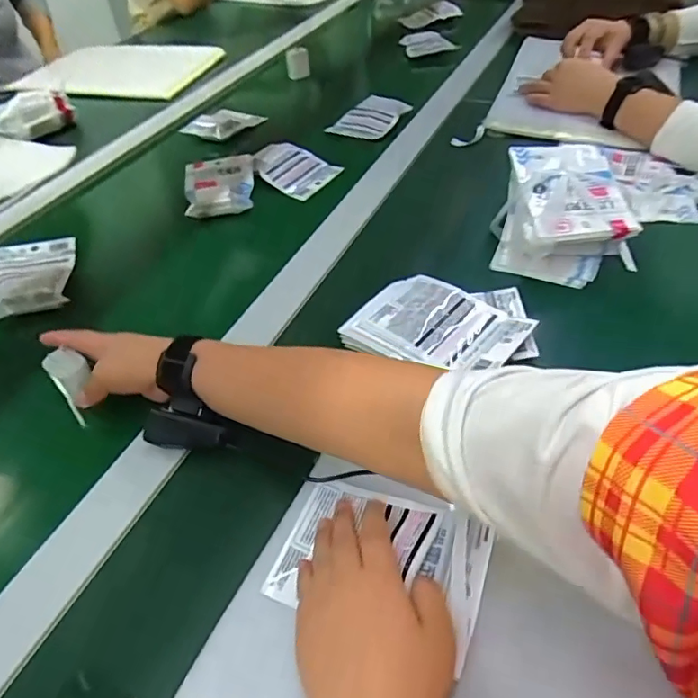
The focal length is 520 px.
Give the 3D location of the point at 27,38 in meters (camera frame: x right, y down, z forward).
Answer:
(-0.828, -0.798, 1.315)

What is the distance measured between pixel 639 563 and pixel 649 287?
572 millimetres

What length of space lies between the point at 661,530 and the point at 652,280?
57.1 cm

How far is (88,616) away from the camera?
365 millimetres

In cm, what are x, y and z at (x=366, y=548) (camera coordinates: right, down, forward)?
(1.1, 12.8, 33.7)

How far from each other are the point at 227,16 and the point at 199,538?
1.46 m

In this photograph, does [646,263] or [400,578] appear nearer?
[400,578]

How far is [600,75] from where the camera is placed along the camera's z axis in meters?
0.82

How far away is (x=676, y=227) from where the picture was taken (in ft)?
2.12

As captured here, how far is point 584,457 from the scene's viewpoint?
0.25 m

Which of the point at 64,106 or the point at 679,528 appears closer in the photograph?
the point at 679,528

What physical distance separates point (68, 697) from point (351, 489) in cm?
22.6

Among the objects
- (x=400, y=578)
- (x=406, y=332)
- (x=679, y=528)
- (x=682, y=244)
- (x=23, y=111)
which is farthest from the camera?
(x=23, y=111)

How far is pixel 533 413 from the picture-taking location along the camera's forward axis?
0.883 feet

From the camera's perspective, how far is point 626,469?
0.734ft

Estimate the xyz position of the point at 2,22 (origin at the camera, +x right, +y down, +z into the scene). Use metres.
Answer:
(-0.762, -0.717, 1.121)

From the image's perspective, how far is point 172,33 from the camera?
52.72 inches

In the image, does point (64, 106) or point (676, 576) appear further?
point (64, 106)

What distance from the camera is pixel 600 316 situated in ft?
2.42

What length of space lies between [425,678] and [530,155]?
54.5 centimetres

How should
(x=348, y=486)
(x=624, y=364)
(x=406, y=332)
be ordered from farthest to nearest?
(x=624, y=364), (x=406, y=332), (x=348, y=486)

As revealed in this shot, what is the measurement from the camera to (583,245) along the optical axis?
1.828 feet

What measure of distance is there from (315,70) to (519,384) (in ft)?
4.73
